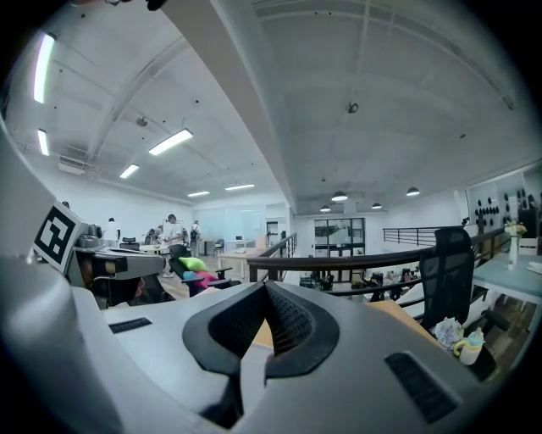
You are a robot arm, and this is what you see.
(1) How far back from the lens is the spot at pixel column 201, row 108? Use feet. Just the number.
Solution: 6.5
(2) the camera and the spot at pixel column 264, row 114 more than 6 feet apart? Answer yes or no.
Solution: no
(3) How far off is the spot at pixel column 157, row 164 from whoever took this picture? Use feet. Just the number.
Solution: 12.1
